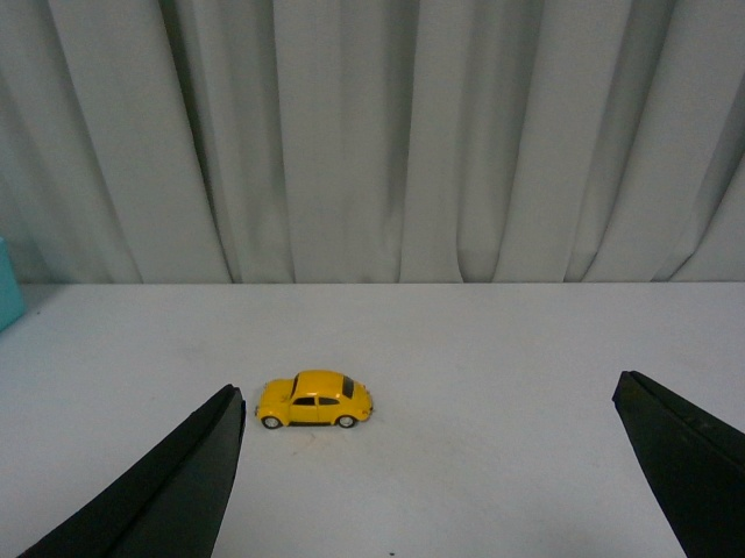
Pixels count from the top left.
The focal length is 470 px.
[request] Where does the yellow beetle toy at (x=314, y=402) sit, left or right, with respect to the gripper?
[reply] Left.
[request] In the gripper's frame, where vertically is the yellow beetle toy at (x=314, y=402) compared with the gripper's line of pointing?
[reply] Down by 21.4 centimetres.
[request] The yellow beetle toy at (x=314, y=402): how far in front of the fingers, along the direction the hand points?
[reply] 21.4 centimetres.
